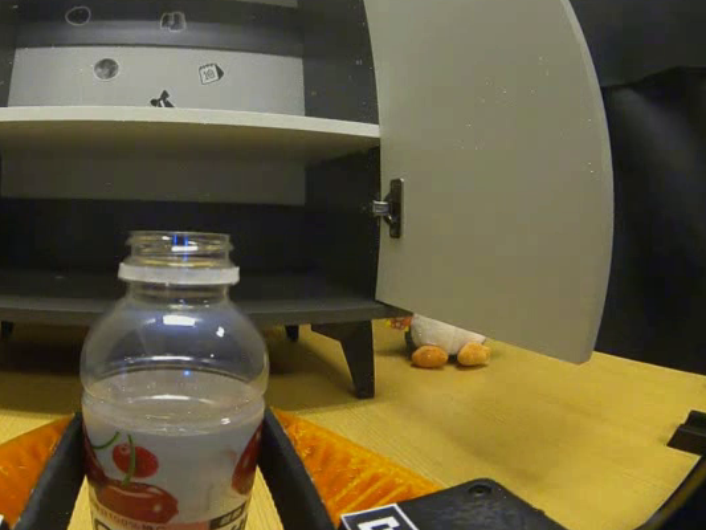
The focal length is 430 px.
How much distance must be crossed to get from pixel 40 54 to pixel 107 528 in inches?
26.93

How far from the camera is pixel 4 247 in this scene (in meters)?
0.438

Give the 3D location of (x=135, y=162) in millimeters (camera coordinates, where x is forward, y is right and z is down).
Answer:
(510, -293, -163)

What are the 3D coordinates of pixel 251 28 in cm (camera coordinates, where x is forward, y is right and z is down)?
(58.7, -13.2, -44.0)

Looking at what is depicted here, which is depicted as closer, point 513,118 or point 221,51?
point 513,118

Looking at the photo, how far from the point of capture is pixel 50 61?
1.451 feet

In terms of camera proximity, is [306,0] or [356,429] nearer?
[356,429]

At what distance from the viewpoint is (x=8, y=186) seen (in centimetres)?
42.3

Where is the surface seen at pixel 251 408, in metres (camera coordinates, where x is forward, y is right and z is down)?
(0.119, -0.027, 0.049)

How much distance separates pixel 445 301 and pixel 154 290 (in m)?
0.284

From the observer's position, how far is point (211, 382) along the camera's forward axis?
10.9 cm

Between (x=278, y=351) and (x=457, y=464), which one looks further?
(x=278, y=351)

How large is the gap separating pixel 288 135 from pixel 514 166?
8.92 inches

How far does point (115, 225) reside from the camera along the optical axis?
0.517 metres

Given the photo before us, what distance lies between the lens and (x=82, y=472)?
0.342 ft

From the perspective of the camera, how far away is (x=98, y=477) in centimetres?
10.0

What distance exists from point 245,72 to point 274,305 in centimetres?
44.4

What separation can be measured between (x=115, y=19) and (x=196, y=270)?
63.8cm

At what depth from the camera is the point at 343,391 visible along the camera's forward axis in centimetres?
49.7

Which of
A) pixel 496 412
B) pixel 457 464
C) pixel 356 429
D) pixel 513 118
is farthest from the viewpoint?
pixel 496 412

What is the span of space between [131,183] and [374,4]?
420mm

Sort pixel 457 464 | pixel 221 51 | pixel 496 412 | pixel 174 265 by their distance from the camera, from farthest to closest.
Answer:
pixel 221 51, pixel 496 412, pixel 457 464, pixel 174 265

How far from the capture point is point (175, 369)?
106 mm
